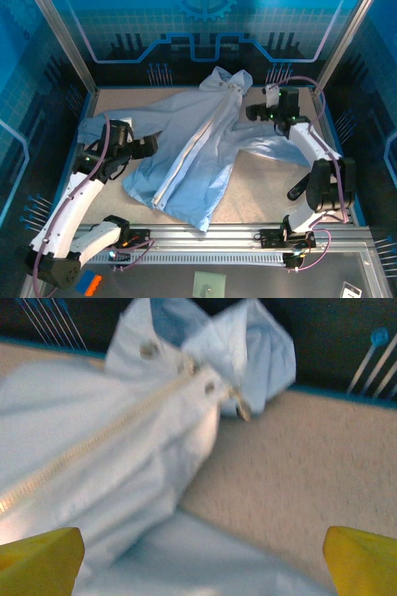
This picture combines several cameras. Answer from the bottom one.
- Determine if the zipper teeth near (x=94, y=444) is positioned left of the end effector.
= Yes.
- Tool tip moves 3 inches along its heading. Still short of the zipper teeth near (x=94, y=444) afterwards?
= Yes.
